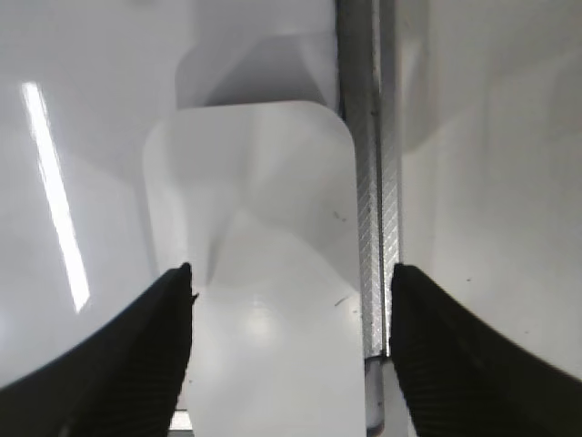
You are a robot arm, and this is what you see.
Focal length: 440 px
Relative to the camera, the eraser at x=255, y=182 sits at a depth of 127 mm.
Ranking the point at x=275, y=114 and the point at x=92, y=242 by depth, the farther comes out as the point at x=92, y=242.
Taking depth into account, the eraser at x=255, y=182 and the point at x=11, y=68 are 96 mm apart.
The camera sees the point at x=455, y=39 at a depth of 146 mm.
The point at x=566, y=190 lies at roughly 161 mm from the camera.
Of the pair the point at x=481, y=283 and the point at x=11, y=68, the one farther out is the point at x=481, y=283.
